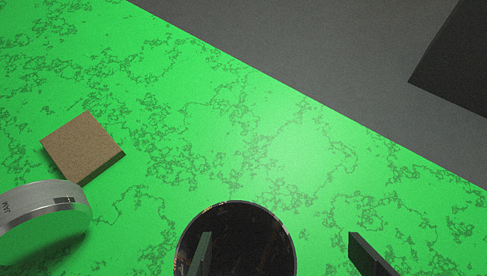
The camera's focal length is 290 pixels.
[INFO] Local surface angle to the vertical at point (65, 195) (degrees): 32
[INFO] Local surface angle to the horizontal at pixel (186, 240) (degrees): 89
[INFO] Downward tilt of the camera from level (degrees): 60
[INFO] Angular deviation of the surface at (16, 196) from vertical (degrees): 75
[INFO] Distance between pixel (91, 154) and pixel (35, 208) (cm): 10.5
